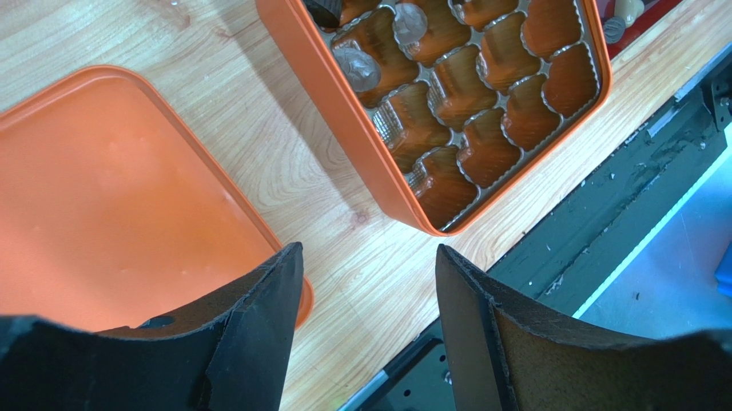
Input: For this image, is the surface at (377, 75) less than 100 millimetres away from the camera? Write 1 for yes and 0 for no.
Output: 0
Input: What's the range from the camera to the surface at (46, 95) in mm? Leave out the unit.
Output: 177
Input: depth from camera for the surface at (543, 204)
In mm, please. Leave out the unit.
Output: 342
